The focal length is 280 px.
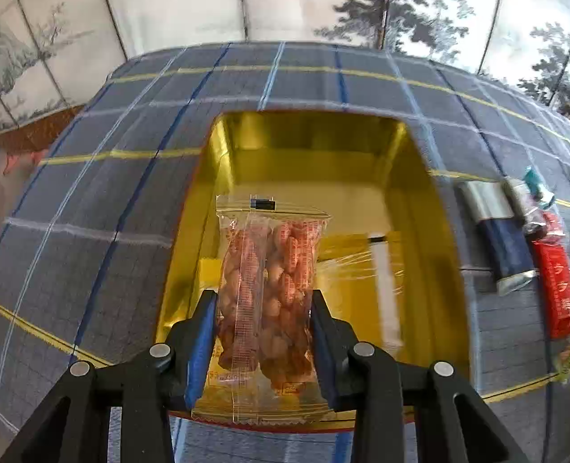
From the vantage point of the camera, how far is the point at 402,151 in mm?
231

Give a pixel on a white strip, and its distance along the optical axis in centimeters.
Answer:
(384, 277), 17.5 centimeters

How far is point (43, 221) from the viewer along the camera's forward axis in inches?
8.90

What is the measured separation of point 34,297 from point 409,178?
36.9 centimetres

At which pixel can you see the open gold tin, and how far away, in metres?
(433, 209), 0.183 metres

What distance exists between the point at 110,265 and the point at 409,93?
440mm

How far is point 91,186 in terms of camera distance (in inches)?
9.89

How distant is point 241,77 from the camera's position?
36.6 centimetres

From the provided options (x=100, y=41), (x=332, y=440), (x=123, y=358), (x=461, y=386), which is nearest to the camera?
(x=461, y=386)

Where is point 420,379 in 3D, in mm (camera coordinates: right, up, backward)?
(42, -45, -68)

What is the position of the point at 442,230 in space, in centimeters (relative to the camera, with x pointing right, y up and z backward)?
(10.9, 0.0, -16.9)

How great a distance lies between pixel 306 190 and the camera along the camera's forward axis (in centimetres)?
24.2

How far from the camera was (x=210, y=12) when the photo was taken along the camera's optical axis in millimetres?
728

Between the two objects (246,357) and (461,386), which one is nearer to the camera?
(461,386)

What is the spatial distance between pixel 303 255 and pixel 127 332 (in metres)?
0.149

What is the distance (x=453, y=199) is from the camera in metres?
0.239

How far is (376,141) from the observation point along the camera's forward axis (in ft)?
0.818

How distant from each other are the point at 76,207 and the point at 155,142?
0.120 metres

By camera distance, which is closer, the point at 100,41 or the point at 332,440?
the point at 332,440
